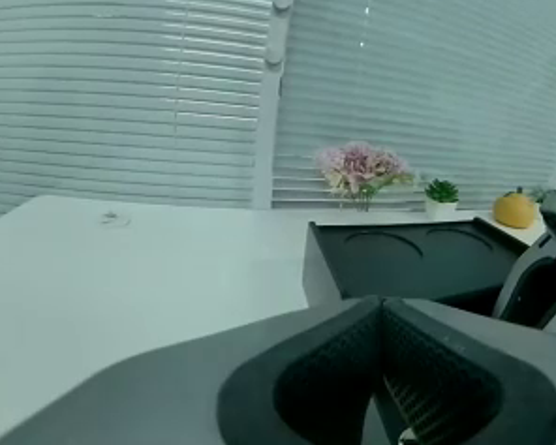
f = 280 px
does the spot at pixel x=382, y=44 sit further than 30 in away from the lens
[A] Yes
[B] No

[B]

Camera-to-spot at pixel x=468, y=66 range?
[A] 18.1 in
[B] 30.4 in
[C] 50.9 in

[A]

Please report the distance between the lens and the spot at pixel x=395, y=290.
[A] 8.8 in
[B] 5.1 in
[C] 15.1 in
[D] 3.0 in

[A]

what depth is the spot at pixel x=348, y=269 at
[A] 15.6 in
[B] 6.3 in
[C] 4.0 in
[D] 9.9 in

[D]

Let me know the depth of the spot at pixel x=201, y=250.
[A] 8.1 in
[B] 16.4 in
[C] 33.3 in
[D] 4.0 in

[B]

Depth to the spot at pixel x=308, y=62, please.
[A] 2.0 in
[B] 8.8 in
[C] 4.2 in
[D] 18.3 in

[D]

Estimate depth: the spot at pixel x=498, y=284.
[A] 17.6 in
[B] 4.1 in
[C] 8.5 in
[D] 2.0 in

[C]

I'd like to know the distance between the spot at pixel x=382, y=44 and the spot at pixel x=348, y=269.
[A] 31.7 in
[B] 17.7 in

[B]

